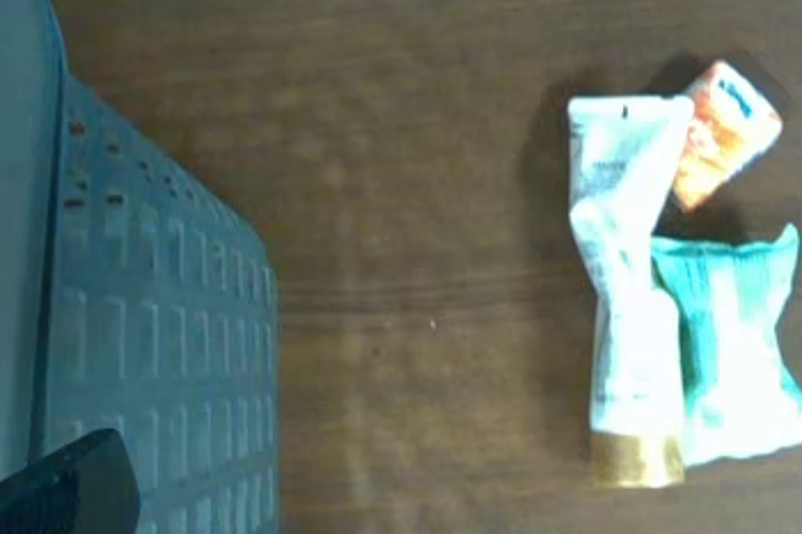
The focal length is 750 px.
The lateral correction needed for the grey slotted plastic basket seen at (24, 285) is to the left.
The lateral correction needed for the teal packet seen at (729, 283) is to the right.
The lateral correction needed for the orange packet seen at (736, 127) is to the right.
By my estimate, the grey slotted plastic basket is 17 cm from the camera.
Along the tool axis, the teal packet seen at (729, 283) sits beyond the tool tip by 26 cm.
The forward distance from the fingertips along the approach axis to the orange packet seen at (736, 127) is 33 cm.
